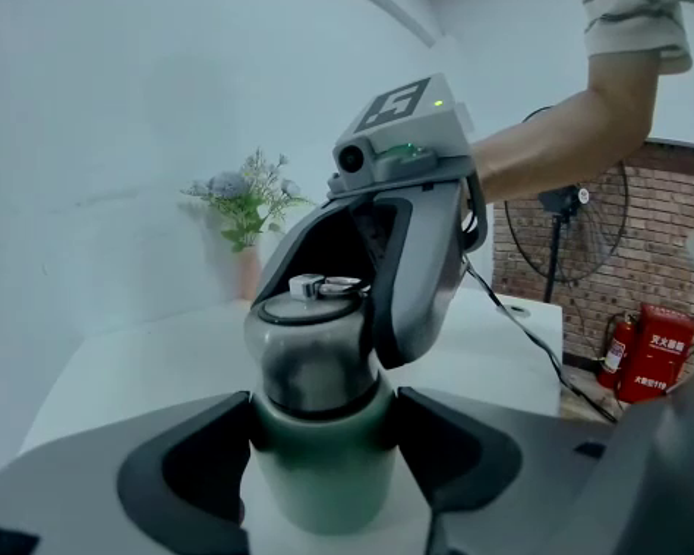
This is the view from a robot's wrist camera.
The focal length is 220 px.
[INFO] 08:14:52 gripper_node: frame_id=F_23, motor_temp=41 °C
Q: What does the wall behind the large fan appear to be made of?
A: The wall behind the fan appears to be made of brick.
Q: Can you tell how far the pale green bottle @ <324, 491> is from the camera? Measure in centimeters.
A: 8.1 centimeters
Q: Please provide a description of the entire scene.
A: Two grey grippers, one of them held by a person's arm, grasp a pale green container with a metallic upper part over a white table. A vase of flowers stands on the table near a pale wall. In the background on the right are a large black fan, a brick-patterned wall and red firefighting equipment.
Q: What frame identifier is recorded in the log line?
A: F_23
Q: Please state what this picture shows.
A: The picture shows two grey grippers holding a green and silver bottle-like container above a white table.
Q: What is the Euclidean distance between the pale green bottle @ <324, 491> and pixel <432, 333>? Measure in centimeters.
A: 9.3 centimeters
